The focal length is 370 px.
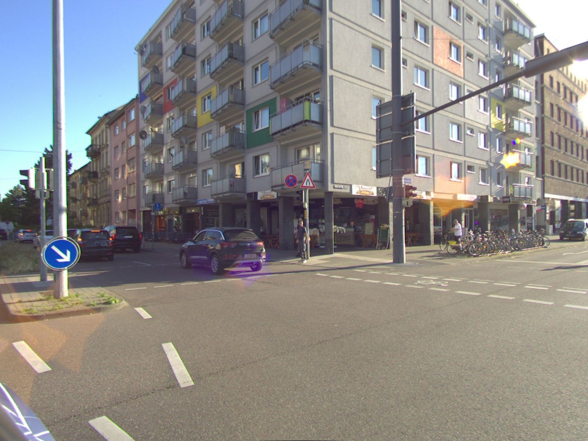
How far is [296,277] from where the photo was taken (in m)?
11.8

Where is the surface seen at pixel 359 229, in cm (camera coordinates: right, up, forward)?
(511, -64, 2818)

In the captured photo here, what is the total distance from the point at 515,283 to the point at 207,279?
8.84 meters

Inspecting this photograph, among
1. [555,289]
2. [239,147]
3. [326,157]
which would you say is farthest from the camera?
[239,147]

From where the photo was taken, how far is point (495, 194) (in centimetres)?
3015

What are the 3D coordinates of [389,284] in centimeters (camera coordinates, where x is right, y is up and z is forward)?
(261, -169, 992)

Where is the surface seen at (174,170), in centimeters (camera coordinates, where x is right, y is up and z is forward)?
(-1015, 413, 3141)

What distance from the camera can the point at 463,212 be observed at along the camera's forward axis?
88.2 feet

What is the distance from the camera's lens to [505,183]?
31.4 meters

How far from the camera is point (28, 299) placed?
26.8 ft

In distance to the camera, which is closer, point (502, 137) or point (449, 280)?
point (449, 280)

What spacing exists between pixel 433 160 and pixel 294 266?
13.9 meters

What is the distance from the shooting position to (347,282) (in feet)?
34.3

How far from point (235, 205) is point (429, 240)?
14336 millimetres

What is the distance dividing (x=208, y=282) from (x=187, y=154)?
67.1ft

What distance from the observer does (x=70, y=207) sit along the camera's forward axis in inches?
3065

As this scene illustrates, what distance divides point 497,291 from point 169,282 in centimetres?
869

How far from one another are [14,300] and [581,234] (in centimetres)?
3622

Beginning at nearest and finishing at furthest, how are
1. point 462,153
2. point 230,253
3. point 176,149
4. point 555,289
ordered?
point 555,289, point 230,253, point 462,153, point 176,149

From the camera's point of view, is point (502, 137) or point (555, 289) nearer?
point (555, 289)

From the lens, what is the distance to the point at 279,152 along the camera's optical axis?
69.3ft

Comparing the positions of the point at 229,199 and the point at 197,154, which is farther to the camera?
the point at 197,154

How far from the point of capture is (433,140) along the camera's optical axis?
79.1 ft
